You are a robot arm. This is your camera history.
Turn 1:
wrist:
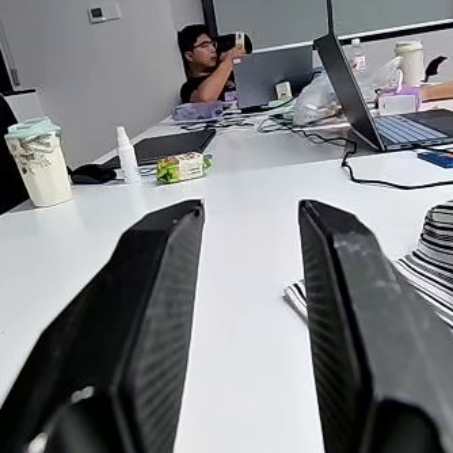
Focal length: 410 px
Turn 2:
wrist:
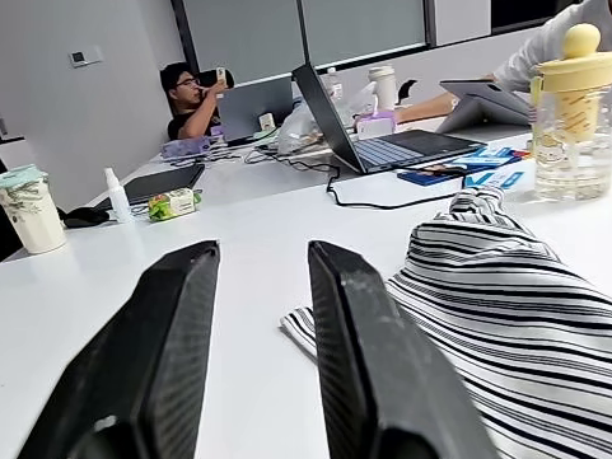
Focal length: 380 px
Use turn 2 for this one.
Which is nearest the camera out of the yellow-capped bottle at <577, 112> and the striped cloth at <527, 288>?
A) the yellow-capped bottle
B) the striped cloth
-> B)
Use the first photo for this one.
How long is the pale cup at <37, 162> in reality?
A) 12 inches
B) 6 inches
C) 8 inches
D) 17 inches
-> B)
